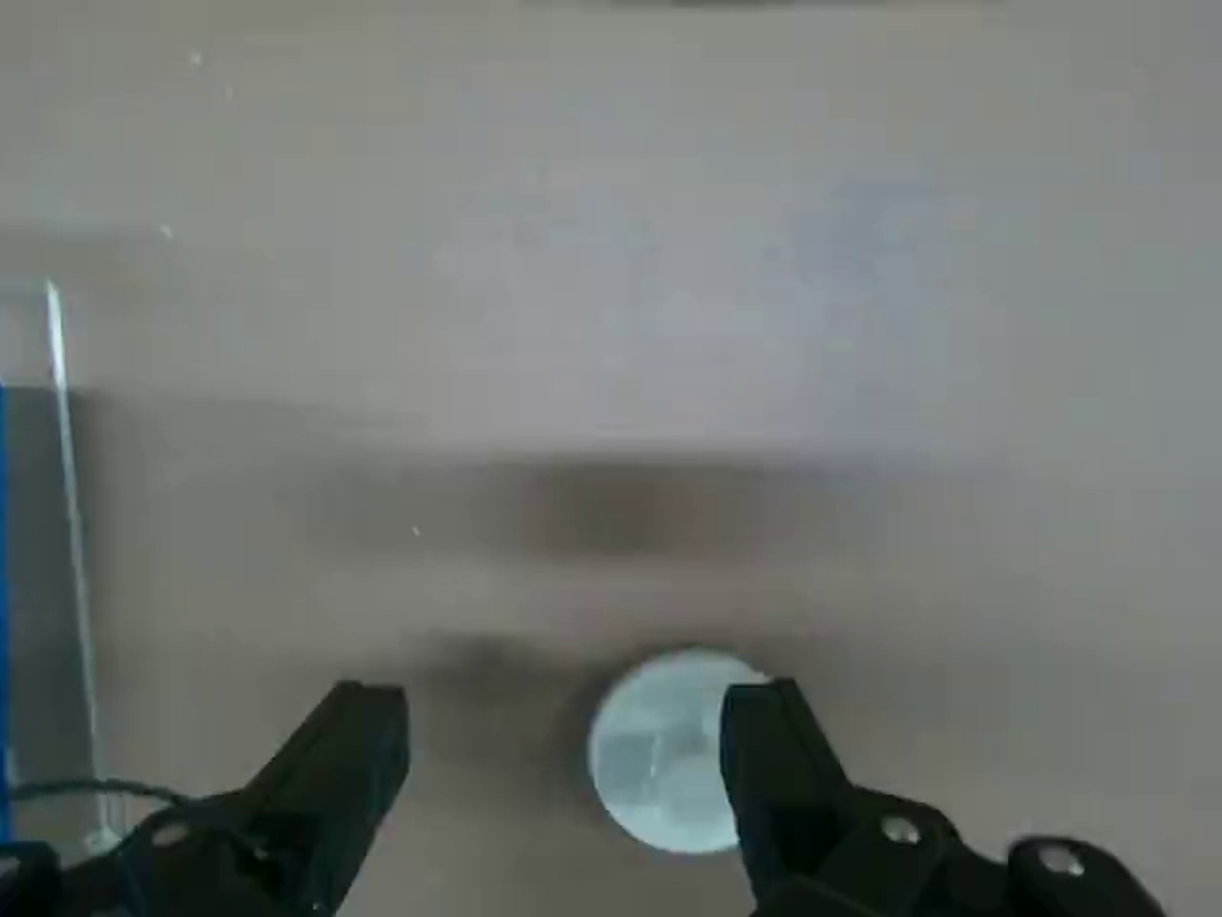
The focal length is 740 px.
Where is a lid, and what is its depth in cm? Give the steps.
Position in the image: (663, 751)
Edge pixels: (652, 844), (688, 651)
Apparent size = sqrt((688 - 652)**2 + (844 - 651)**2) = 196 px
Actual size ~ 5.9 cm
Depth = focal length * actual size / apparent size = 740 * 5.9 / 196 = 22.3 cm
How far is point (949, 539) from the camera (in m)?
0.214
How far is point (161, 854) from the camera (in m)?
0.088
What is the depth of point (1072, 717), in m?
0.217
